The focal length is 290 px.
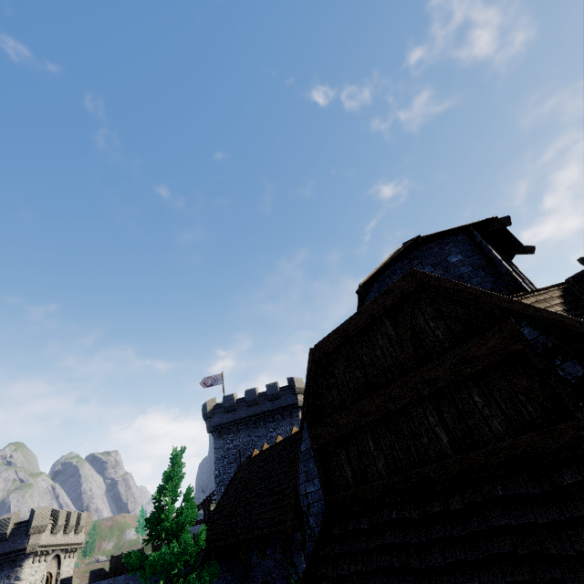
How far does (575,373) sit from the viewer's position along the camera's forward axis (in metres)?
3.29

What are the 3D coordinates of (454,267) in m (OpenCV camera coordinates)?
(4.69, -0.70, 8.41)

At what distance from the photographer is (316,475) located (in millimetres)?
5910

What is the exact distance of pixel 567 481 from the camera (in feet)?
9.99

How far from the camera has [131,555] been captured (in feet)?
34.8

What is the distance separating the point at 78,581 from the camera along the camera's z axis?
30.7 meters

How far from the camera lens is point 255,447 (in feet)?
99.5

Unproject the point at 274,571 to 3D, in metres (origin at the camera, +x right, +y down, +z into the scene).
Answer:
(-0.63, 9.88, 10.32)

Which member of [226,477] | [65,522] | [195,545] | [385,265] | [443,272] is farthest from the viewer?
[65,522]

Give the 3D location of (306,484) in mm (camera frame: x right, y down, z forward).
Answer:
(294, 4007, 6062)

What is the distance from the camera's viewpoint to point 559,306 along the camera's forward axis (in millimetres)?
6473

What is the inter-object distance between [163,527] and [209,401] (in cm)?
2312

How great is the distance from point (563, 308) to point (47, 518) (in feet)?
141

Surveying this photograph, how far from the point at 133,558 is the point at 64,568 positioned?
35063 mm

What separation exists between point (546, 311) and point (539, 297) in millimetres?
4249

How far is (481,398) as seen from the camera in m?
4.04

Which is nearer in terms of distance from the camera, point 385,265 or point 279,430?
point 385,265

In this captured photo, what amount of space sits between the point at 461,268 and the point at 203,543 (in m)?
13.5

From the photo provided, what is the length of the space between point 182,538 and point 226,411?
72.5ft

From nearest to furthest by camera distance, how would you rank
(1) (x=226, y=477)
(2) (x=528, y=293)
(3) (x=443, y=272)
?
1. (2) (x=528, y=293)
2. (3) (x=443, y=272)
3. (1) (x=226, y=477)

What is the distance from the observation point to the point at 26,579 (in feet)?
86.3

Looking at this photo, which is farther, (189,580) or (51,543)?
(51,543)
